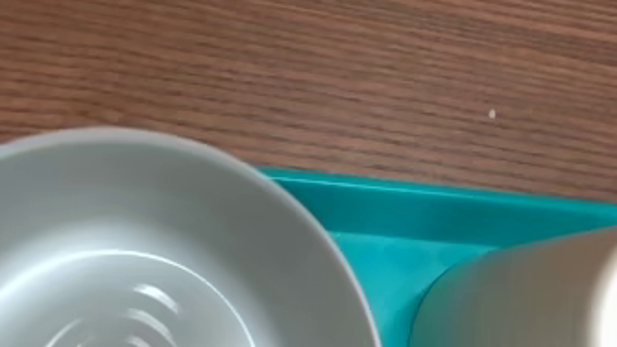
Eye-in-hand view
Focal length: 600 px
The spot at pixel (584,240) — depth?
0.130 meters.
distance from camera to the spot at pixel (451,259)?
0.197 meters.
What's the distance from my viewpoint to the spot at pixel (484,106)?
0.223 meters.
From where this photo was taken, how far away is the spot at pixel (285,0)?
0.225 meters.
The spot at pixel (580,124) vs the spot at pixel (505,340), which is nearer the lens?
The spot at pixel (505,340).
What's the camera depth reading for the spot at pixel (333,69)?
0.218 meters.
